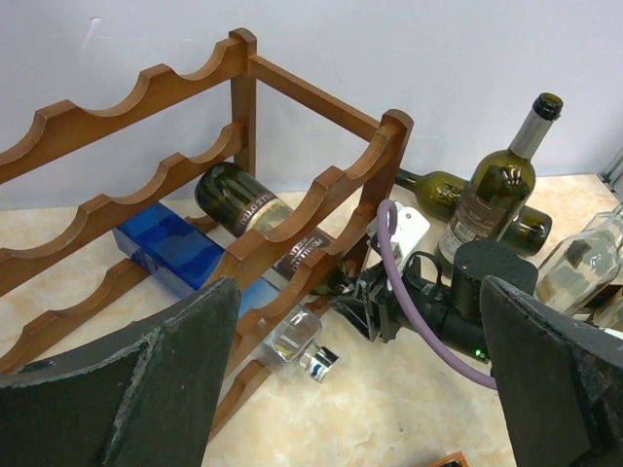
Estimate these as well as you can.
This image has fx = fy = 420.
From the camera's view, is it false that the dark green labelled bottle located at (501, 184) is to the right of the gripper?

no

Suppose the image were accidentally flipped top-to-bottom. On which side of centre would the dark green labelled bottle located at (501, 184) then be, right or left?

right

